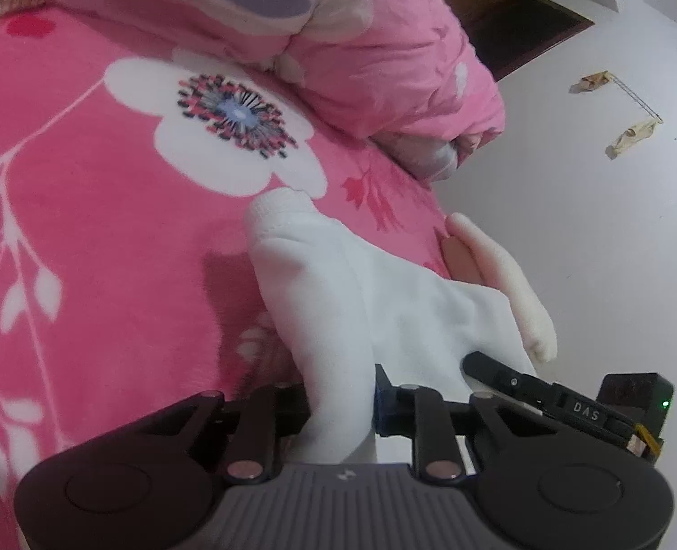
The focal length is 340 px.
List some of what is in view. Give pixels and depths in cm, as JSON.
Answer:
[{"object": "bed", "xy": [94, 210], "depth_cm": 12.6}, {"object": "white garment", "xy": [342, 300], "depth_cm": 11.5}]

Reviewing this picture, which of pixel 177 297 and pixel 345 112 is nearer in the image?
pixel 177 297

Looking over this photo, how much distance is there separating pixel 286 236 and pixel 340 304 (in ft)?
0.104

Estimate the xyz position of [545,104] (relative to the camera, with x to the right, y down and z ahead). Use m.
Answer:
(1.119, -0.955, 1.413)

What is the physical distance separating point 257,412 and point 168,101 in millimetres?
244

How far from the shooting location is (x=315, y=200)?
310mm

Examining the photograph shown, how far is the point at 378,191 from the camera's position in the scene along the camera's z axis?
48.0 cm

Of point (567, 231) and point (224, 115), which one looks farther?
point (567, 231)

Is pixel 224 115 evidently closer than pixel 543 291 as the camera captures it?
Yes

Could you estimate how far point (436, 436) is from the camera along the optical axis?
7.1cm

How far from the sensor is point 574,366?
3.574 feet

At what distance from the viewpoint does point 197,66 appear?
0.887 feet

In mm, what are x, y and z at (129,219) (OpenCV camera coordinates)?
(-103, -29, 141)

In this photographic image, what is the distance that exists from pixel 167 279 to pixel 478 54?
251.5cm

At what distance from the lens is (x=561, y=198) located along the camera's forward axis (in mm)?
1285

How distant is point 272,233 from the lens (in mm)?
121

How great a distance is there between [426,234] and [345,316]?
48.4 centimetres

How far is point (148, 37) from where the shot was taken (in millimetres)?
230
